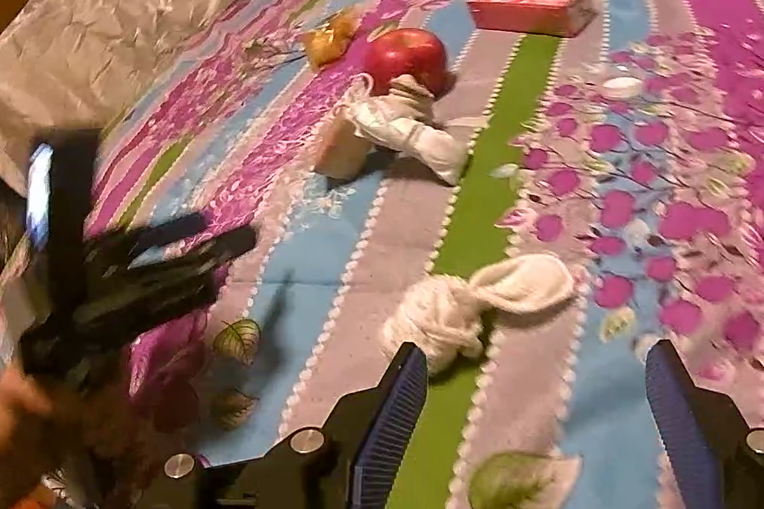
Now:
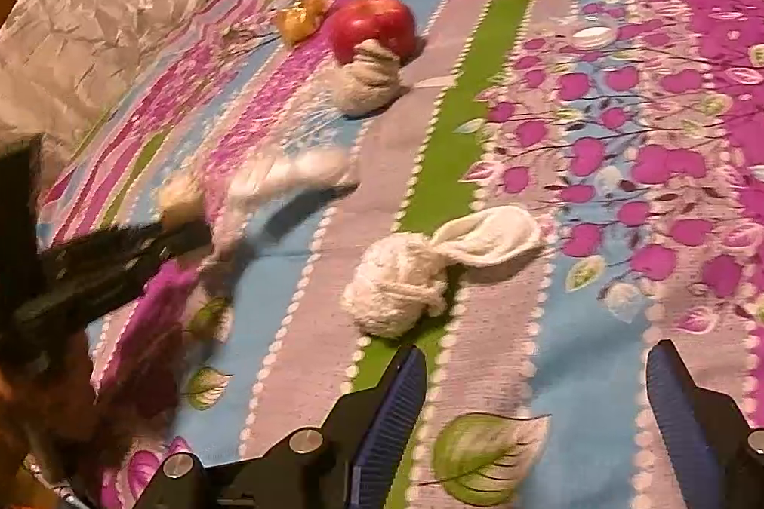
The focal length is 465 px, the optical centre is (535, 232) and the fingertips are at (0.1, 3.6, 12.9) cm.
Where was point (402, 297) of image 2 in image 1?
[443, 339]
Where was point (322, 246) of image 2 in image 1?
[354, 279]
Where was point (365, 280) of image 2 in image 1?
[406, 320]
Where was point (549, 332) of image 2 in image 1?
[582, 379]
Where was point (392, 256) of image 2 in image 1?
[434, 299]
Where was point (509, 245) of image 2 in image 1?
[545, 293]
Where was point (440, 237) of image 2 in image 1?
[477, 281]
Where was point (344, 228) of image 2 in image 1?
[376, 262]
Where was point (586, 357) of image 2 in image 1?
[615, 403]
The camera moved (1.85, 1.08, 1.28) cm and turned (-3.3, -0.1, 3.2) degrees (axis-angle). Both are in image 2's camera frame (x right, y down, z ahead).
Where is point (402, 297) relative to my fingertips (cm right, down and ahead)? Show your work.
Same point in image 1: (443, 339)
Lens distortion: small
With the camera's turn undone = (443, 339) rotated by (3.3, 0.1, -3.2) degrees = (450, 316)
Disparity in x = 450 - 402 = 48 px
Pixels from centre = 450 - 535 = -85 px
Depth = (focal length * move right - pixels from centre * move ahead) / disparity = (465 * 1.85 - (-85) * 1.28) / 48 = (860.25 - (-108.8)) / 48 = 969.05 / 48 = 20.2 cm
Right of the camera: about -6.0 cm
Down from the camera: about 2.9 cm
From the fingertips = (right, down, depth) - fingertips = (-6.0, 2.9, 20.2) - (0.1, 3.6, 12.9) = (-6.1, -0.7, 7.3) cm
Is that point where the fingertips would close? no
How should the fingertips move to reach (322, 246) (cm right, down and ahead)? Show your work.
Same point in image 1: (354, 279)
Lens distortion: too large to triangulate
Estimated depth: about 26.1 cm
Right of the camera: about -12.9 cm
Down from the camera: about 0.9 cm
From the fingertips = (right, down, depth) - fingertips = (-12.9, 0.9, 26.1) - (0.1, 3.6, 12.9) = (-13.0, -2.7, 13.2) cm
Is that point where the fingertips would close? no
